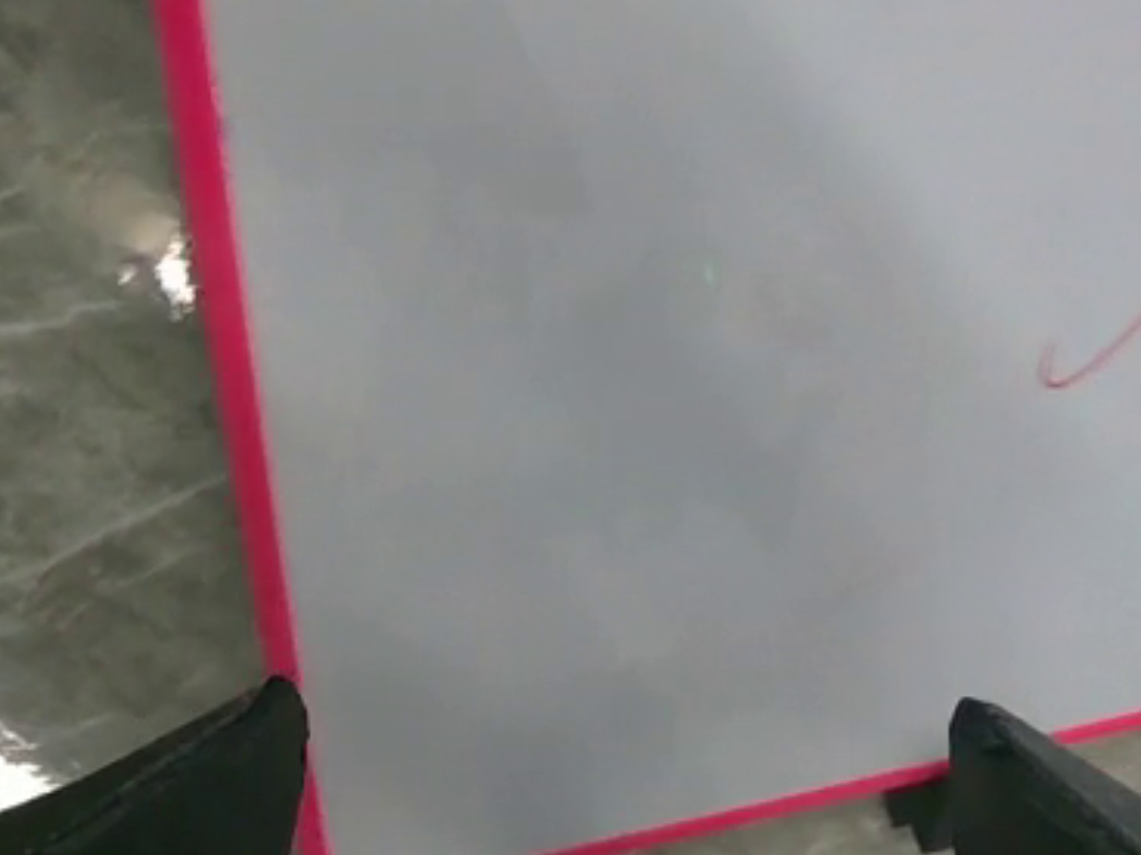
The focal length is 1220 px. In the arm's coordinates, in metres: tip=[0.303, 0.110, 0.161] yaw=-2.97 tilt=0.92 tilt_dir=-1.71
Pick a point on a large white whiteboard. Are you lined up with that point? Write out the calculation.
Large white whiteboard: pixel (782, 339)
Spot straight below the gripper: (467, 658)
Offset right in the image ~ 0.047 m
Offset up in the image ~ 0.058 m
Image right, in the arm's axes = (cos(yaw), sin(yaw)) = (cos(-2.97), sin(-2.97)) = (-0.985, -0.171)
Image up, in the arm's axes = (-sin(yaw), cos(yaw)) = (0.171, -0.985)
Move = offset right * image right + offset up * image up = 0.047 * (-0.985, -0.171) + 0.058 * (0.171, -0.985) = (-0.036, -0.065) m
New position = tip + move = (0.303, 0.110) + (-0.036, -0.065) = (0.267, 0.045) m
Distance to move = sqrt((-0.036)**2 + (-0.065)**2) = 0.074 m
Lined up (within 0.02 m)? 0.074 >= 0.02, so no
